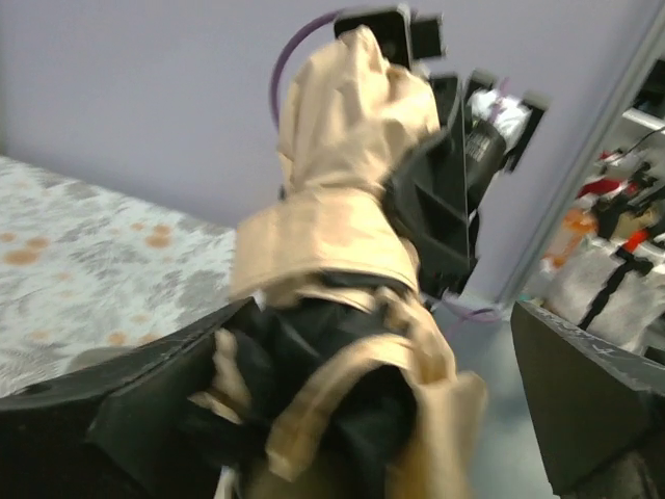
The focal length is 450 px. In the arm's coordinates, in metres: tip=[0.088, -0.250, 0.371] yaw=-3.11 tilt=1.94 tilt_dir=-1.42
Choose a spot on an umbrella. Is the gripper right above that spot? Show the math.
Umbrella: pixel (341, 239)
Going straight down, the gripper lands: below the image
Gap right in the image ≈ -0.021 m
Gap up in the image ≈ -0.016 m, ignoring height (the point only appears above the landing spot because of the viewpoint)
Image right, in the arm's axes = (cos(yaw), sin(yaw)) = (cos(-3.11), sin(-3.11)) = (-1.000, -0.032)
Image up, in the arm's axes = (-sin(yaw), cos(yaw)) = (0.032, -1.000)
Move = gap right × image right + gap up × image up = -0.021 × (-1.000, -0.032) + (-0.016) × (0.032, -1.000) = (0.020, 0.017) m
New position = tip + move = (0.088, -0.250) + (0.020, 0.017) = (0.108, -0.233) m
Length of the move = √(0.020² + 0.017²) = 0.026 m
Lined up (within 0.02 m)? 0.026 ≥ 0.02, so no
